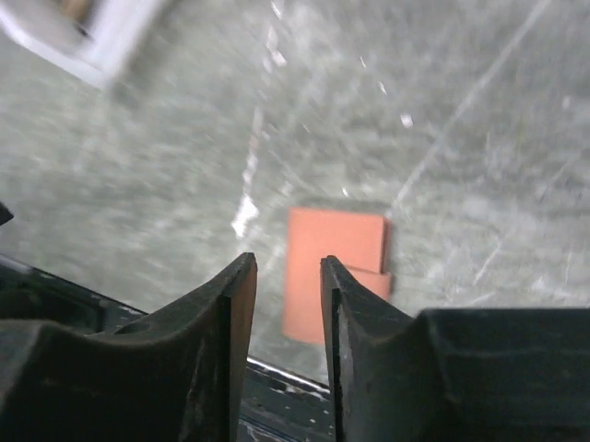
lens-to-point at column 533, row 33 distance:
229 millimeters
the point at column 195, row 194 range from camera:
327 millimeters
distance camera to the point at column 76, row 255:
388 millimeters
